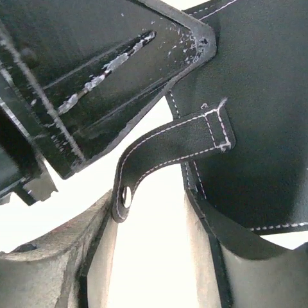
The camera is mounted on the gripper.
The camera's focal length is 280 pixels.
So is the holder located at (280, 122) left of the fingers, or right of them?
right
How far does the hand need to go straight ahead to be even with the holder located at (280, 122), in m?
0.007
